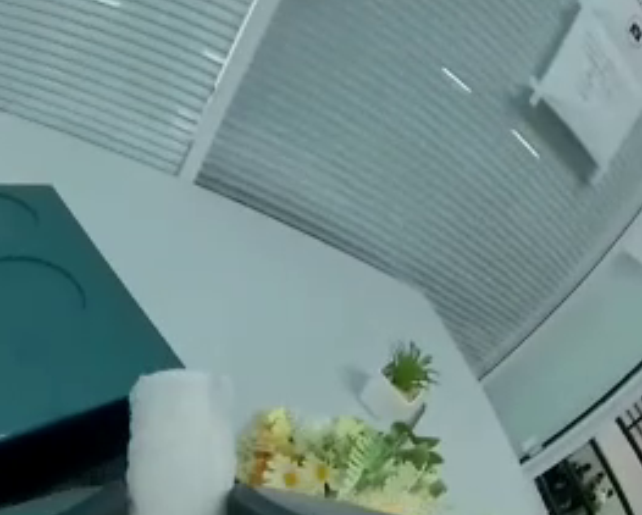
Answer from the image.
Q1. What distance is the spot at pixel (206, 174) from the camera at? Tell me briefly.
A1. Maybe 28.7 in.

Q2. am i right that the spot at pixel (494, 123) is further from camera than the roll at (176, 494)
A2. yes

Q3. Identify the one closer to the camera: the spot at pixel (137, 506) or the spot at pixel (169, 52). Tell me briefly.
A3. The spot at pixel (137, 506).

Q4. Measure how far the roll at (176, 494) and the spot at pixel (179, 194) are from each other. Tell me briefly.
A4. 23.7 in

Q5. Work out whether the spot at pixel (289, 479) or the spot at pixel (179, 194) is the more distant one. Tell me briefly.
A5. That's the spot at pixel (179, 194).

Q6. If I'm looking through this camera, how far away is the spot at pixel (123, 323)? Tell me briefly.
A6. It's about 8.5 in away.

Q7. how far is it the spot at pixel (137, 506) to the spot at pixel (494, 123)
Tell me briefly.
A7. roughly 36.4 in

